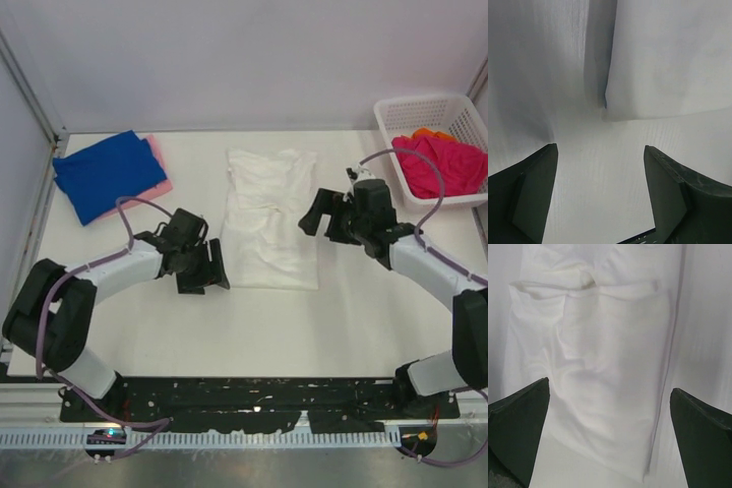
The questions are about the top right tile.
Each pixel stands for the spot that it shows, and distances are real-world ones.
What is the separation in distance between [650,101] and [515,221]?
117 mm

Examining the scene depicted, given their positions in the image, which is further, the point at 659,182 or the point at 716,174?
the point at 716,174

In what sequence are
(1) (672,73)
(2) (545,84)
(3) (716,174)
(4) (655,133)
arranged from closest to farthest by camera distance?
(2) (545,84)
(1) (672,73)
(4) (655,133)
(3) (716,174)

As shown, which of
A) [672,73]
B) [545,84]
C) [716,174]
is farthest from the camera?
[716,174]

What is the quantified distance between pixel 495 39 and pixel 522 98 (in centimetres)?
3.5

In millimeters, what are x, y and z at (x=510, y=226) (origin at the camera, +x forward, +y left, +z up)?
(74, 34, -36)

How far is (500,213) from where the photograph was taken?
0.067 metres

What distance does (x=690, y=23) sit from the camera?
13.8 cm

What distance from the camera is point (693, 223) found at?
7.1 cm

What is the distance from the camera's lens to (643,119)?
17.1 centimetres

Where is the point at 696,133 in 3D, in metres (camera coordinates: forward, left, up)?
(0.222, -0.087, -0.011)

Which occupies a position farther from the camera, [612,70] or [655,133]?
[655,133]

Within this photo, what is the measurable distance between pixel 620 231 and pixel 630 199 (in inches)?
2.47

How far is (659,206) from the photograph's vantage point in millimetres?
110

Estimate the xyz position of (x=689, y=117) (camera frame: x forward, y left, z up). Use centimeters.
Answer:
(20.3, -7.3, 0.4)

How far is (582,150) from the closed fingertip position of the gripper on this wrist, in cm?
2.5

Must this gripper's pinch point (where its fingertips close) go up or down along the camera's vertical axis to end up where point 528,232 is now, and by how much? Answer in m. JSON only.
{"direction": "down", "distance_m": 0.029}

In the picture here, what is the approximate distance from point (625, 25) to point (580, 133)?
0.079 m

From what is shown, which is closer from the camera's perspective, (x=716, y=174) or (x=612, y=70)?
(x=612, y=70)

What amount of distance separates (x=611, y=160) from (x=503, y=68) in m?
0.115

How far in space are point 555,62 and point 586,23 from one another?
0.027 m

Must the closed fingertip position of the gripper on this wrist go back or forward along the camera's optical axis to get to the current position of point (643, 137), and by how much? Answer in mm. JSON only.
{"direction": "forward", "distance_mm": 42}

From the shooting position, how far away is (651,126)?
188 mm

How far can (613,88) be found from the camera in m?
0.147

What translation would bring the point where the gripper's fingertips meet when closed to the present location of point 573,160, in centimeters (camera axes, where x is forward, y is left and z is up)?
(2.2, 2.1, -1.1)

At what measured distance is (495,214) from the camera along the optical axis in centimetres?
6.4

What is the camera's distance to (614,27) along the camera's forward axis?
0.411 ft
